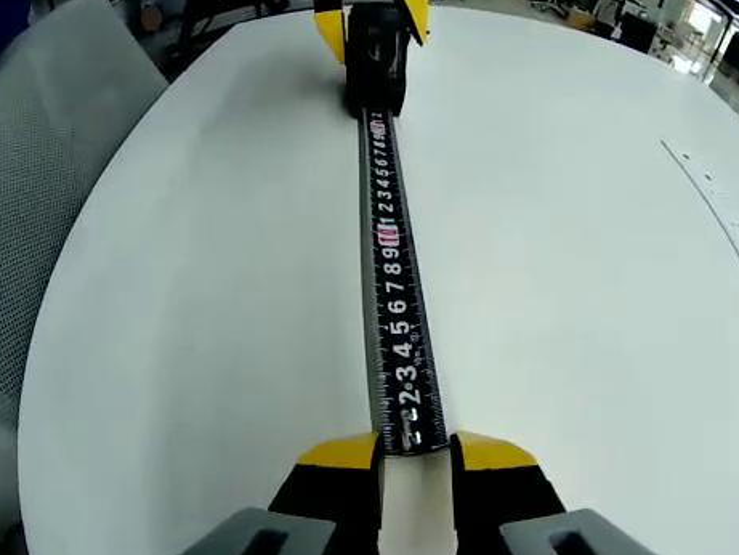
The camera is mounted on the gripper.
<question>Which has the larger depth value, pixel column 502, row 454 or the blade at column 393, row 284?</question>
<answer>The blade at column 393, row 284 is more distant.</answer>
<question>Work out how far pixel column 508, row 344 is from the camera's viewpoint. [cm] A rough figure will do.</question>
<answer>Depth: 15 centimetres.</answer>
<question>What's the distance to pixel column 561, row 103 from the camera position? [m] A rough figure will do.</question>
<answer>Estimated at 0.27 metres.</answer>
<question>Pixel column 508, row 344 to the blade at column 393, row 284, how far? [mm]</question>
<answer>Roughly 61 millimetres in a straight line.</answer>
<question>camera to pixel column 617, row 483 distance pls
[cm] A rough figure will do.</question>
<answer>Estimated at 10 centimetres.</answer>
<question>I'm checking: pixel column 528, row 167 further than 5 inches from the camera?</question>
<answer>Yep.</answer>
